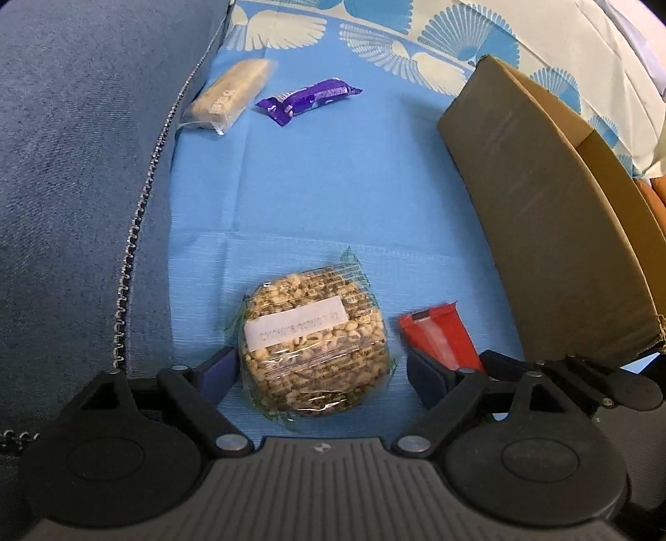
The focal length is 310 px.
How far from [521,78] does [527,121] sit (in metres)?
0.13

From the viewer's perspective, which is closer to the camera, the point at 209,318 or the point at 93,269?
the point at 93,269

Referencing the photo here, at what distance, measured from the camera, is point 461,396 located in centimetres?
7.8

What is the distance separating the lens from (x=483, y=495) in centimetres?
4.1

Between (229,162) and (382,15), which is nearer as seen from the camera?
(229,162)

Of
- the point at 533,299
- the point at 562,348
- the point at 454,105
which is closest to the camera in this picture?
the point at 562,348

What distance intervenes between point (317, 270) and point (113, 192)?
0.12 m

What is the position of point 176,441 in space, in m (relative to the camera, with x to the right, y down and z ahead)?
(-0.033, 0.036, 0.056)

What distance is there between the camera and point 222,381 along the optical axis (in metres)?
0.12

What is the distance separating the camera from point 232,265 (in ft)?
0.62

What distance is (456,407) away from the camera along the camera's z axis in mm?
73

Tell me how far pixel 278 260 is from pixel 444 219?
0.535ft

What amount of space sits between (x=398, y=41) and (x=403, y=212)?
431 millimetres

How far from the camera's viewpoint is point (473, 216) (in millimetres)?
287

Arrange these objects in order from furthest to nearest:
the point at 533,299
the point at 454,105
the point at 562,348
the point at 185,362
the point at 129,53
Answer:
the point at 454,105
the point at 533,299
the point at 562,348
the point at 185,362
the point at 129,53

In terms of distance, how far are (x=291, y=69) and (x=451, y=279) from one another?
31.9cm

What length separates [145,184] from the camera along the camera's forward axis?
152mm

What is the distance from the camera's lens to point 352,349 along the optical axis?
13.9 centimetres

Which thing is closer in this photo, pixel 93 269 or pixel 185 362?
pixel 93 269

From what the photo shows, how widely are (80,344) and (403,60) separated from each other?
1.935 feet

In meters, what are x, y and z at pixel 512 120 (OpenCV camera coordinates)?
(0.181, -0.153, 0.231)

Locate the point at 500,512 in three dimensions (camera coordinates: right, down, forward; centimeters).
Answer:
(3.0, 4.1, 3.5)

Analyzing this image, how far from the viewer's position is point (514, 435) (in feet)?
0.18
